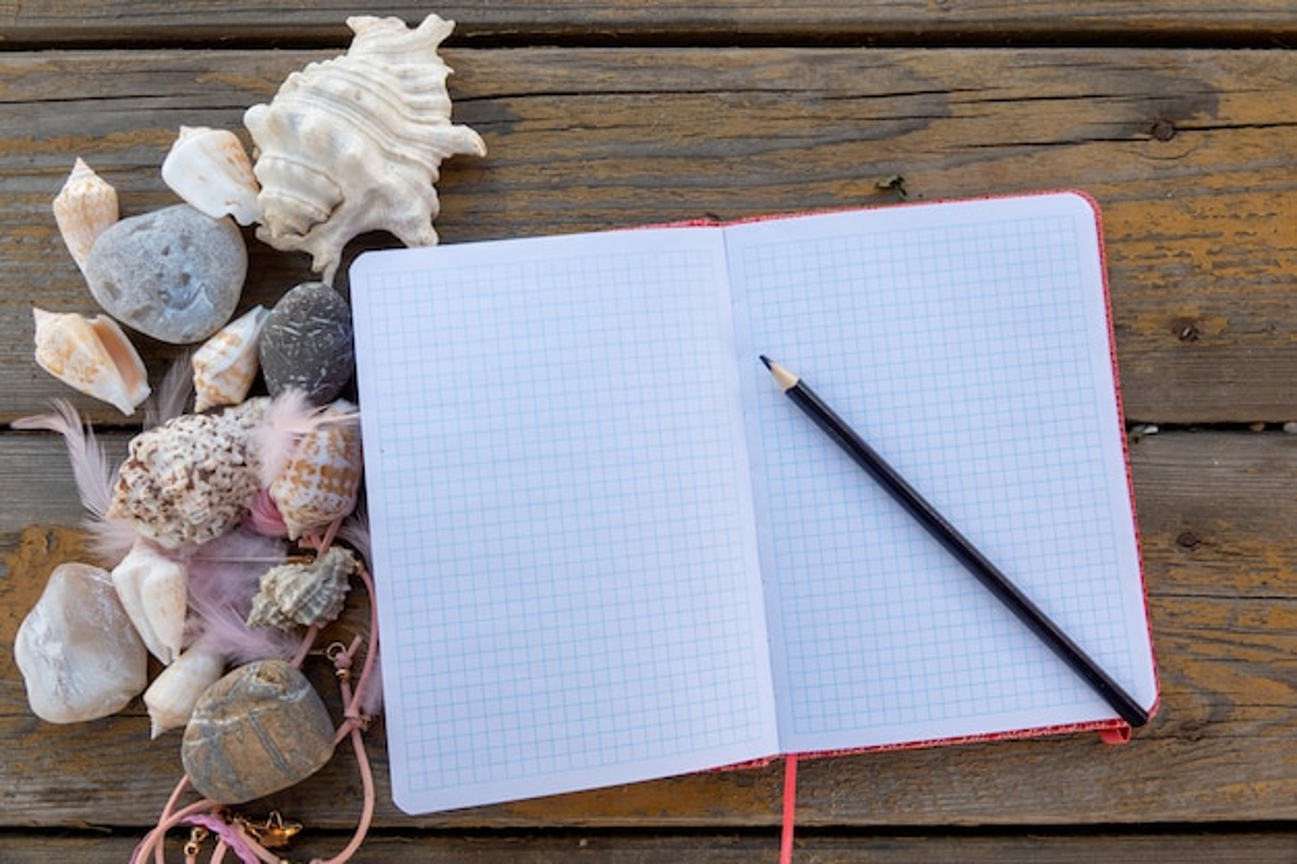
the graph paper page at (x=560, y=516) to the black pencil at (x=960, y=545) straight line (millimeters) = 135
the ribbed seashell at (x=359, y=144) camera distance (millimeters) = 446
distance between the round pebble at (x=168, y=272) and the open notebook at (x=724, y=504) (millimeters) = 202
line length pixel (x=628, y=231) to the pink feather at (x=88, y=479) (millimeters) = 205
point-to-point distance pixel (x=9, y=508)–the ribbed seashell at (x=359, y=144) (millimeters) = 179
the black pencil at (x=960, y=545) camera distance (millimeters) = 453
